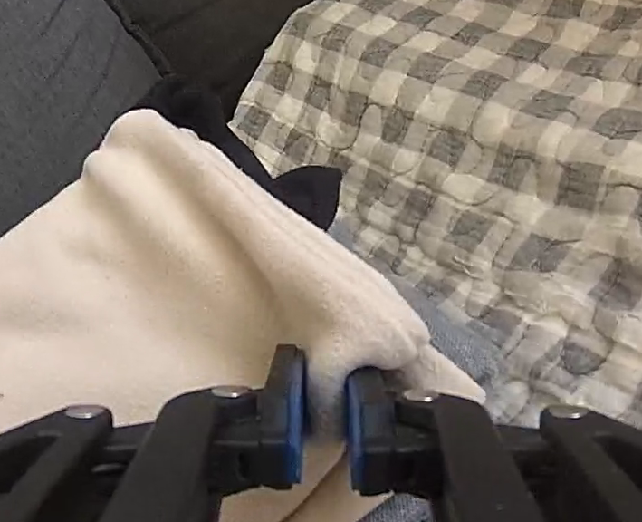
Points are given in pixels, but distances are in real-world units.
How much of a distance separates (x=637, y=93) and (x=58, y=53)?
338mm

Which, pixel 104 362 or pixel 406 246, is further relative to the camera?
pixel 406 246

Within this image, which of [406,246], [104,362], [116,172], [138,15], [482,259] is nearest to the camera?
[104,362]

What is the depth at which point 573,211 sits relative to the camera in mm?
216

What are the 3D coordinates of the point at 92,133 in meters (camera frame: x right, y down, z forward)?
(-0.144, -0.078, 0.402)

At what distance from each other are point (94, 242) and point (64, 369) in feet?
0.130

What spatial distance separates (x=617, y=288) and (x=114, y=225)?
14.6cm

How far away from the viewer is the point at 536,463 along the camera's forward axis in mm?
84

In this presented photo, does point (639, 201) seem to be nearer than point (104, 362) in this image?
No

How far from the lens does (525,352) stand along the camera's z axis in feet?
0.639

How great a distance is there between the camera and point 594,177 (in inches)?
8.51

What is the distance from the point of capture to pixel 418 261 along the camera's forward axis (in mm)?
258

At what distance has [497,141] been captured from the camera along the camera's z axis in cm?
25.7

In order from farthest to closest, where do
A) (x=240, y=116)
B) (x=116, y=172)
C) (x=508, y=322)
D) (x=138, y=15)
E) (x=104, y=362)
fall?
1. (x=138, y=15)
2. (x=240, y=116)
3. (x=508, y=322)
4. (x=116, y=172)
5. (x=104, y=362)

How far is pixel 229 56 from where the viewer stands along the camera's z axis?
1.557 ft

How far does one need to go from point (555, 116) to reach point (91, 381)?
19.1 centimetres

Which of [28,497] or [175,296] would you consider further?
[175,296]

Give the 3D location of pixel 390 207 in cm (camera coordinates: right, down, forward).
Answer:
(3.0, -2.3, 28.7)

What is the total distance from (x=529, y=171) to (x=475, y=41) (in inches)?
3.83

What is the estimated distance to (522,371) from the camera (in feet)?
0.625

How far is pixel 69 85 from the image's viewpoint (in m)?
0.395

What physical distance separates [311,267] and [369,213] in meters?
0.157

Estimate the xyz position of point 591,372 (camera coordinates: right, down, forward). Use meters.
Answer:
(0.075, 0.032, 0.175)
